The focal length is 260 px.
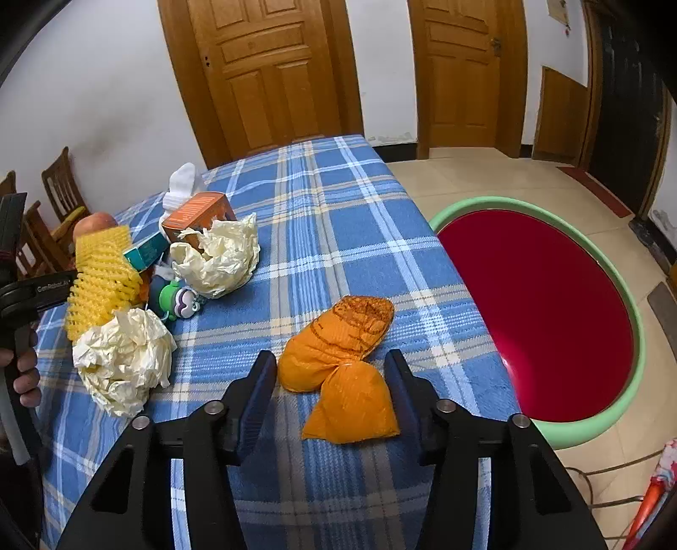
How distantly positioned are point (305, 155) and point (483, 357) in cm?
31.7

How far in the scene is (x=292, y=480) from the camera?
0.306 ft

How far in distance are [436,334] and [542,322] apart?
27.2 centimetres

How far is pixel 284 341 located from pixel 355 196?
0.491 ft

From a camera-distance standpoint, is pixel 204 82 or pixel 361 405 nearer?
pixel 361 405

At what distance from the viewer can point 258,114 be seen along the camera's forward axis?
1354mm

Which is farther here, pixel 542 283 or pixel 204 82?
pixel 204 82

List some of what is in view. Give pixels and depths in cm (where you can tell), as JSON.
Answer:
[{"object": "orange bag", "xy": [338, 359], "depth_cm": 11.3}, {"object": "red tub", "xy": [591, 432]}]

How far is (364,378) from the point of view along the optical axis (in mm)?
104

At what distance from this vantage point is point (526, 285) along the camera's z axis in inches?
10.70

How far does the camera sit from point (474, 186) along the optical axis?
1.258 metres

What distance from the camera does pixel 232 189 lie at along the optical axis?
0.286 meters

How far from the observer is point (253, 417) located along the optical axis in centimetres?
8.0

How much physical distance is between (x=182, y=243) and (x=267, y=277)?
0.209 ft

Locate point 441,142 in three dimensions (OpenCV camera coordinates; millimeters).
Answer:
(825, -1115, 1637)

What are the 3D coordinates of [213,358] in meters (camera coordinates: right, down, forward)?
(-0.071, 0.041, 0.141)

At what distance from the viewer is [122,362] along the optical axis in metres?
0.105

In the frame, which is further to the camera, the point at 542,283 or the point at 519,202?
the point at 542,283
